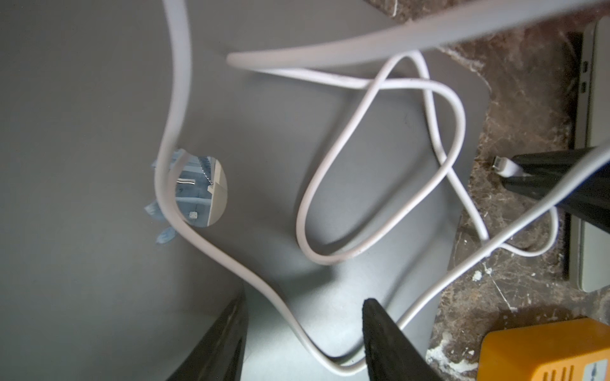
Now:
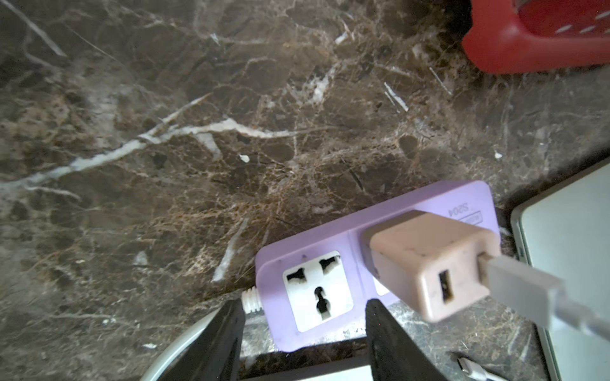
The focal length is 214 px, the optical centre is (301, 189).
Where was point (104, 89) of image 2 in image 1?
out of view
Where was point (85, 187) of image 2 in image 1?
out of view
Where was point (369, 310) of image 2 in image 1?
on the gripper
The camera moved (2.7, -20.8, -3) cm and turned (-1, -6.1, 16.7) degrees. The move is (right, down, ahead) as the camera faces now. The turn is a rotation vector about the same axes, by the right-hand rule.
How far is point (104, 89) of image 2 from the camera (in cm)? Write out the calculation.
In image 1: out of view, so can't triangulate
Depth by eye ≈ 12.2 cm
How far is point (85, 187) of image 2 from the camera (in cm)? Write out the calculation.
In image 1: out of view, so can't triangulate
Depth by eye ≈ 12.1 cm
